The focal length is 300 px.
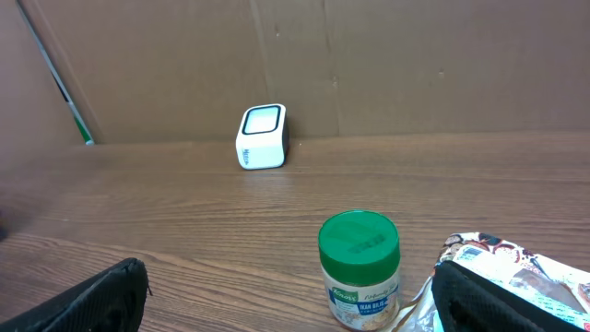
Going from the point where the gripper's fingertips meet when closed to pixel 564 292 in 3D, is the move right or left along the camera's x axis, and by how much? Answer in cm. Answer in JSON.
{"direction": "right", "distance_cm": 20.5}

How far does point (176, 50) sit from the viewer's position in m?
0.686

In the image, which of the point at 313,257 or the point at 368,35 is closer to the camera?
the point at 313,257

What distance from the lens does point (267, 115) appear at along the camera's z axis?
1.927 ft

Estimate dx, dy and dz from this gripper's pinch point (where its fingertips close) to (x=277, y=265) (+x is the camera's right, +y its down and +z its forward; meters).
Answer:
(-0.016, 0.081, 0.250)

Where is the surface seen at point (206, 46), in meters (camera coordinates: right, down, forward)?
(-0.187, -0.259, 0.654)

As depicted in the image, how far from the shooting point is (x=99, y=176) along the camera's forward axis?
68.5 centimetres

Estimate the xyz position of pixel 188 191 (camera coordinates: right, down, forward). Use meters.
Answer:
(-0.189, 0.049, 0.544)

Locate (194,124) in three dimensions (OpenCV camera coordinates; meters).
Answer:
(-0.252, -0.103, 0.774)

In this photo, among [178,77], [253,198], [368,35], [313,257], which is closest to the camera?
[313,257]

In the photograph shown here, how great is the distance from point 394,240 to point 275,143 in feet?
1.109

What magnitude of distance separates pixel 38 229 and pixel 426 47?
742 mm

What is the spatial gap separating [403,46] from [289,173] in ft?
0.973

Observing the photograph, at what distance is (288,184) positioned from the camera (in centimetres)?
50.0

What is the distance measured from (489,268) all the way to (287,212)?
0.823ft

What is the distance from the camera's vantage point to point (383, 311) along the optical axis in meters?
0.241

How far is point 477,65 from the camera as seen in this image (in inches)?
19.32

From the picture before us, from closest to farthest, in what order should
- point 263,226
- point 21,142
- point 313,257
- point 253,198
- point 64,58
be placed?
1. point 313,257
2. point 263,226
3. point 253,198
4. point 64,58
5. point 21,142

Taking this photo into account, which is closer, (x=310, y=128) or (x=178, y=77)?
(x=310, y=128)

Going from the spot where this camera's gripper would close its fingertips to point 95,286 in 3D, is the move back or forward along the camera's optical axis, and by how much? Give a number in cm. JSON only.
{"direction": "back", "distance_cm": 2.3}

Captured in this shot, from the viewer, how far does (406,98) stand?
556 mm

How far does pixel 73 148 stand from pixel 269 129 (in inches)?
29.88

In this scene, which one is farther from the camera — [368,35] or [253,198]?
[368,35]

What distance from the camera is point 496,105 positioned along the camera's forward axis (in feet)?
1.672

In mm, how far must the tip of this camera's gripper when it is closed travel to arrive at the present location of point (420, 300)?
221

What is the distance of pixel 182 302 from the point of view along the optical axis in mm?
320

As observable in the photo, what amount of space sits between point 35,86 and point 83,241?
0.757 m
